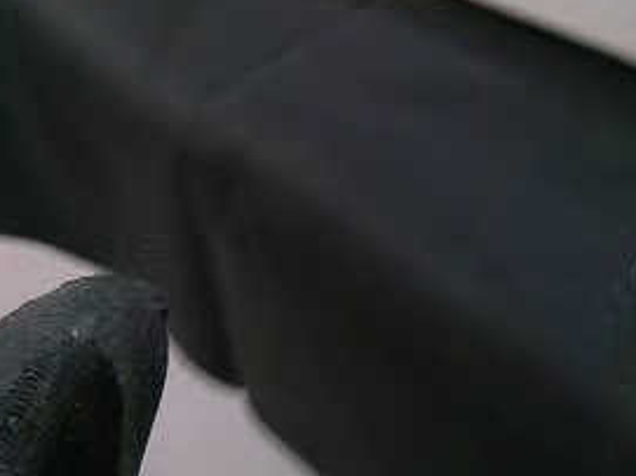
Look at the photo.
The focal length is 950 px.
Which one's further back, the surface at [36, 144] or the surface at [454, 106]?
the surface at [36, 144]
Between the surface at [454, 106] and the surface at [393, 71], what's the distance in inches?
~1.0in
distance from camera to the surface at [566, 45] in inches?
~10.2in
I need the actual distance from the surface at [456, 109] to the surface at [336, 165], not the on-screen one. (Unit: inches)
~1.4in
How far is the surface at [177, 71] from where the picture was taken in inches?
~11.3in
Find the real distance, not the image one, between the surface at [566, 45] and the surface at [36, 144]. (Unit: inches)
~8.9in
